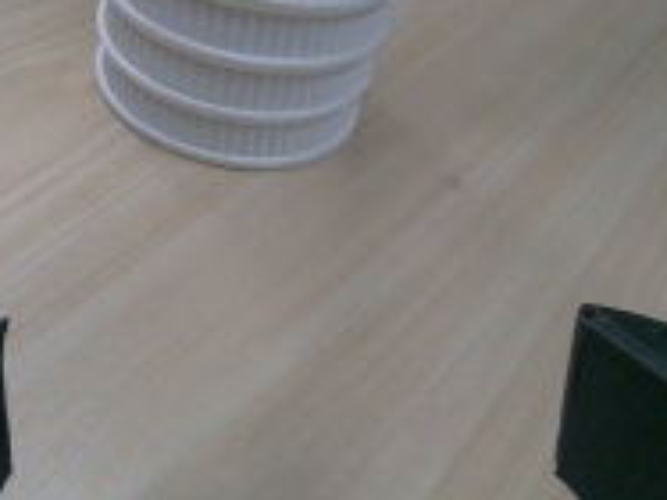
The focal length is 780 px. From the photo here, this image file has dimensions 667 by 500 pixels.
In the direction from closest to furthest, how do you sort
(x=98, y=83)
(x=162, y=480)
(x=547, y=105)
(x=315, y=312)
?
1. (x=162, y=480)
2. (x=315, y=312)
3. (x=98, y=83)
4. (x=547, y=105)

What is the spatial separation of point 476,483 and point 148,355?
7.3cm

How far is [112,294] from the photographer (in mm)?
168

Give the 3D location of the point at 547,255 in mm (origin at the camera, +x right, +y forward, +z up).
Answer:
(56, 219, -2)

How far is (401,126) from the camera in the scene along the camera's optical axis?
0.799ft

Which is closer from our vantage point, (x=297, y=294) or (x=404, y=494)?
(x=404, y=494)

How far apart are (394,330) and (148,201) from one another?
0.07 meters

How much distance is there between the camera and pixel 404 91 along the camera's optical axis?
0.846 ft

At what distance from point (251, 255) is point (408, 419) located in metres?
0.05

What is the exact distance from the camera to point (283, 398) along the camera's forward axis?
0.532 ft

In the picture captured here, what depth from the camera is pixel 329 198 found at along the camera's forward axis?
0.21 metres

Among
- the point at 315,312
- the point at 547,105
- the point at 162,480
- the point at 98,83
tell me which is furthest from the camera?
the point at 547,105

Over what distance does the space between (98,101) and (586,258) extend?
0.462 ft

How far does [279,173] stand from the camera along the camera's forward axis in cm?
21.3

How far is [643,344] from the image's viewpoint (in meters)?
0.09

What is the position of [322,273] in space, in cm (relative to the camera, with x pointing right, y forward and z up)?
(-0.3, 19.1, -0.6)

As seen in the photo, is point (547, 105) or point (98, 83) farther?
point (547, 105)

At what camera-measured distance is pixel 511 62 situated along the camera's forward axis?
0.946 ft

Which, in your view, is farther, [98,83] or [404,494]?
[98,83]

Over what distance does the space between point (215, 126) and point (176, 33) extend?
0.085 feet

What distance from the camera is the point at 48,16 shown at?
237 millimetres

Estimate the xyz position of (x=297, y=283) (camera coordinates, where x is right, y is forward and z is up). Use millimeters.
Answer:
(-9, 186, -8)

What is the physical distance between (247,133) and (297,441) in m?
0.08
